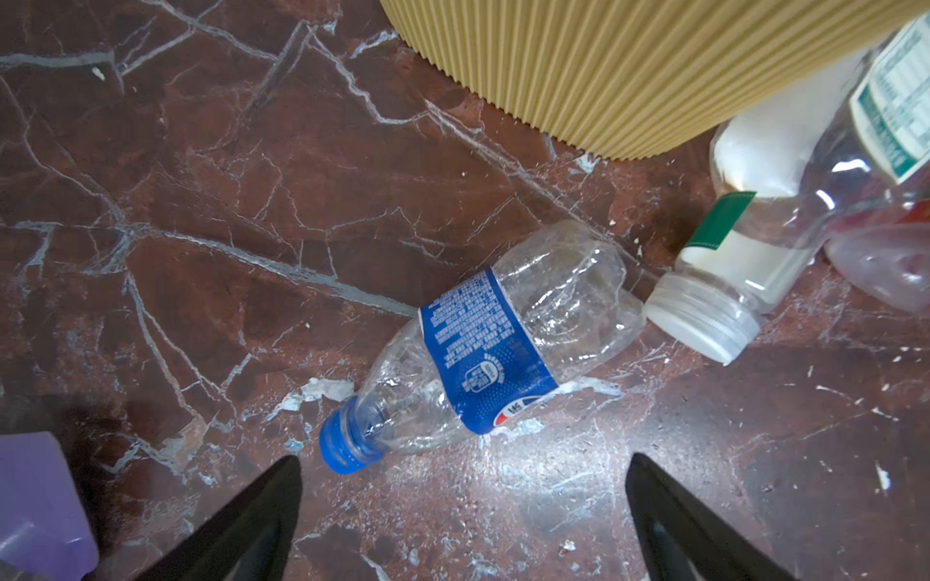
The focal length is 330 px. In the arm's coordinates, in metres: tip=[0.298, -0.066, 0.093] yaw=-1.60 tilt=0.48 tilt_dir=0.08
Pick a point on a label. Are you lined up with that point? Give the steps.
Label: at (495, 376)
Spot straight below the gripper: (466, 422)
Error right in the picture ≈ 0.012 m
Error up in the picture ≈ 0.018 m
Picture right, in the arm's axes = (cos(yaw), sin(yaw)) = (cos(-1.60), sin(-1.60)) = (-0.029, -1.000)
Picture up, in the arm's axes = (-sin(yaw), cos(yaw)) = (1.000, -0.029)
Move = error right × picture right + error up × picture up = 0.012 × (-0.029, -1.000) + 0.018 × (1.000, -0.029) = (0.018, -0.013) m
New position = tip + move = (0.298, -0.066) + (0.018, -0.013) = (0.316, -0.079) m
Length of the move = √(0.018² + (-0.013)²) = 0.022 m
Lined up (within 0.02 m)? 0.022 ≥ 0.02, so no
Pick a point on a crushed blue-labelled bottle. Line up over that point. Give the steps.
Crushed blue-labelled bottle: at (544, 315)
Spot straight below the gripper: (466, 422)
Error right in the picture ≈ 0.032 m
Error up in the picture ≈ 0.041 m
Picture right, in the arm's axes = (cos(yaw), sin(yaw)) = (cos(-1.60), sin(-1.60)) = (-0.029, -1.000)
Picture up, in the arm's axes = (-sin(yaw), cos(yaw)) = (1.000, -0.029)
Move = error right × picture right + error up × picture up = 0.032 × (-0.029, -1.000) + 0.041 × (1.000, -0.029) = (0.040, -0.033) m
New position = tip + move = (0.298, -0.066) + (0.040, -0.033) = (0.338, -0.099) m
Length of the move = √(0.040² + (-0.033)²) = 0.052 m
Lined up to begin with (within 0.02 m)? 0.052 ≥ 0.02, so no
